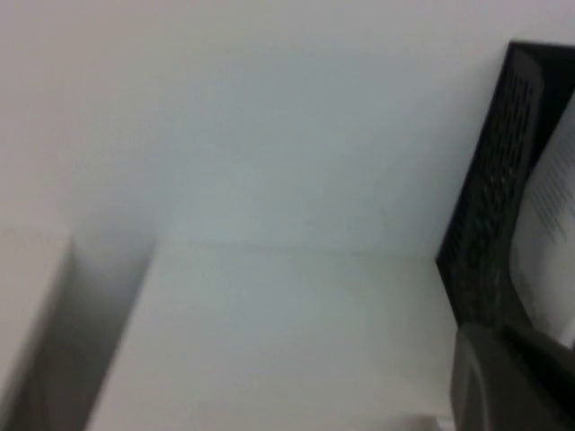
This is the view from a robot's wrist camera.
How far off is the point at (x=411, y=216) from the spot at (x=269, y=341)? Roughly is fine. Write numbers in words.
Two hundred thirty-six millimetres.
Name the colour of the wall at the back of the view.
The wall is a pale greyish white.
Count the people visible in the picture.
No people
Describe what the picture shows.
A slightly blurry close view shows a pale flat surface against a plain light wall, with a dark gap on the left and a tall black object holding something whitish on the right.
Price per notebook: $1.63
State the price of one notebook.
One notebook costs $1.63.
